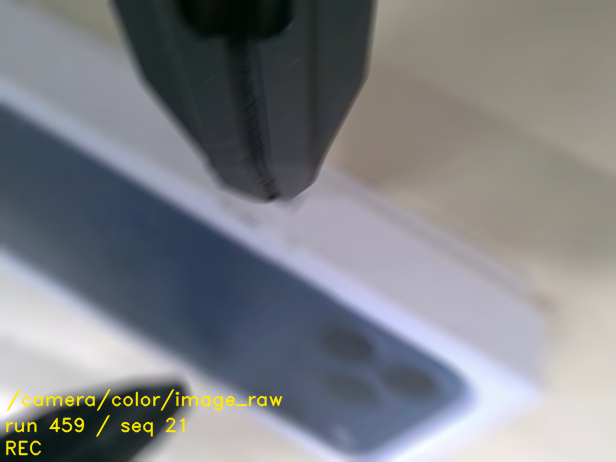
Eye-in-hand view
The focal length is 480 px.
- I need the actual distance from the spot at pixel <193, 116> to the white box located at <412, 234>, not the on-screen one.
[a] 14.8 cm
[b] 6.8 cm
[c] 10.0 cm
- b
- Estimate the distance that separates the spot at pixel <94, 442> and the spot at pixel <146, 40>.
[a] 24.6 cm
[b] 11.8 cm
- b
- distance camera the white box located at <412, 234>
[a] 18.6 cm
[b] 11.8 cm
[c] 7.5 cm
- b
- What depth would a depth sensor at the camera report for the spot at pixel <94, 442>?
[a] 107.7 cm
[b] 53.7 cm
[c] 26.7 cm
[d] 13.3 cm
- d
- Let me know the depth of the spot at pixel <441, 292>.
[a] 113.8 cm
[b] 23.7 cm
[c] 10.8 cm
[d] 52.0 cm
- c
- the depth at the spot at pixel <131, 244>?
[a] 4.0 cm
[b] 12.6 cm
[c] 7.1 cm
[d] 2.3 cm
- b
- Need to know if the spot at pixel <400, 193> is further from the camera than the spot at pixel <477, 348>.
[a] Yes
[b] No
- a
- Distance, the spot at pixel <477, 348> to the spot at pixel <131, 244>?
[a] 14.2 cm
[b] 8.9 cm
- b
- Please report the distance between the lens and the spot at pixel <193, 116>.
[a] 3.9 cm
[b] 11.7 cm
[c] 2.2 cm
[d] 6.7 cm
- d
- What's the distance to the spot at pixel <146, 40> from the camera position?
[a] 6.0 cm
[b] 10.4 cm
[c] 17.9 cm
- a
